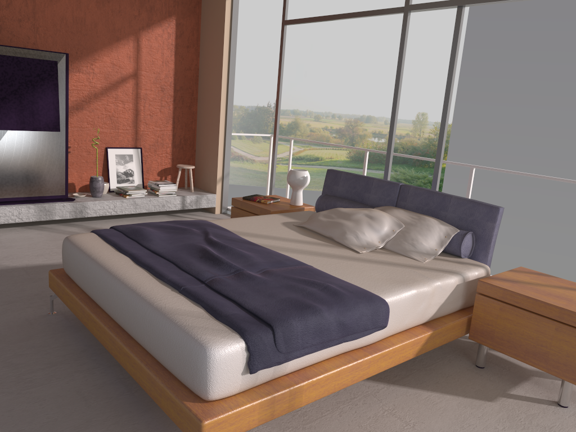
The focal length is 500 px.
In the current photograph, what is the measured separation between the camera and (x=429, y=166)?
23657 mm

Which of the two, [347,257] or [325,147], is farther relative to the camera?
[325,147]

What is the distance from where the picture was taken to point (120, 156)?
20.6ft

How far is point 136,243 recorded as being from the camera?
312cm

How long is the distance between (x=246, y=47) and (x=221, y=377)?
2206 centimetres

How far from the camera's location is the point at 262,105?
903 inches

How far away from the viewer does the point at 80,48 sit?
18.8 ft

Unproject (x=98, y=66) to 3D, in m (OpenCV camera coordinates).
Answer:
(-2.24, -1.77, 5.90)

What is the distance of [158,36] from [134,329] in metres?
4.88

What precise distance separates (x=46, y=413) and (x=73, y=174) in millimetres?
4168

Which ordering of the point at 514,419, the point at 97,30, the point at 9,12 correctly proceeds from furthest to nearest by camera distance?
the point at 97,30
the point at 9,12
the point at 514,419

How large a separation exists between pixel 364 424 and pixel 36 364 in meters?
1.79

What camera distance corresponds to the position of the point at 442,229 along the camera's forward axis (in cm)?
347

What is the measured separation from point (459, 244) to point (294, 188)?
5.97 feet

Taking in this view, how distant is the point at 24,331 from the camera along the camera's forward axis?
10.1 feet

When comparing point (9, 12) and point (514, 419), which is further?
point (9, 12)

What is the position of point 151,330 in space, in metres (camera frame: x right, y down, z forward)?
(-0.62, 0.51, 2.24)

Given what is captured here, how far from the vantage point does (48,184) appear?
17.6ft

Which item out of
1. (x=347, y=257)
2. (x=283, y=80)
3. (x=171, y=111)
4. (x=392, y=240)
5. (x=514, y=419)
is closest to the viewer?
(x=514, y=419)

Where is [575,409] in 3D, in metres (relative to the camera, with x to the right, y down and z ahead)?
(1.57, 1.06, 2.73)

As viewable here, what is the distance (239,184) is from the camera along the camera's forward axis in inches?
934

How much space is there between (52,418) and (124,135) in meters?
4.54

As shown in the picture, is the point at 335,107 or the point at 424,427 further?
the point at 335,107
